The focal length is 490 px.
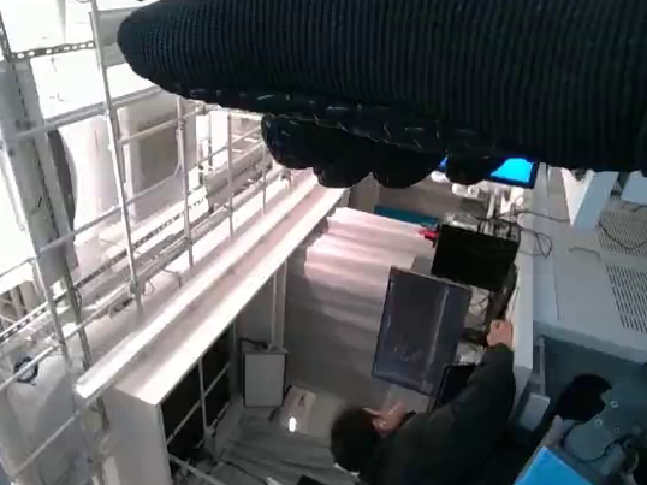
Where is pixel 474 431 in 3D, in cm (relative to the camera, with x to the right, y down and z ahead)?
(37.6, 46.9, 119.5)

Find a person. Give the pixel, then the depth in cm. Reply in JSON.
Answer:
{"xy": [421, 457], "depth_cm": 120.3}

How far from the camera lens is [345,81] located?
6.9 centimetres

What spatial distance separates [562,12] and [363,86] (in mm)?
27

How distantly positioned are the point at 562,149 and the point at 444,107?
0.02m

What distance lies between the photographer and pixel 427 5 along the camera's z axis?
0.205 feet

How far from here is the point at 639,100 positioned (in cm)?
5.5

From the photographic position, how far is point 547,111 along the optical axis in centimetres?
6.0

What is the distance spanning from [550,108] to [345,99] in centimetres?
2.8

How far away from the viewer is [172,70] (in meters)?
0.08

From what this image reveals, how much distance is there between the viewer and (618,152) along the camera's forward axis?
0.06 meters

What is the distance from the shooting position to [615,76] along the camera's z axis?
0.06 metres

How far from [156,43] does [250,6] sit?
1.8 cm

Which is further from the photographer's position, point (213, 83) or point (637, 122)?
point (213, 83)

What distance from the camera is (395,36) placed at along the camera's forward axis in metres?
0.06

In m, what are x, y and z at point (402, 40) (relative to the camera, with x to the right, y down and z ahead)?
(0.011, -0.027, 0.064)

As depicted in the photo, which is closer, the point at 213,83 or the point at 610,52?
the point at 610,52
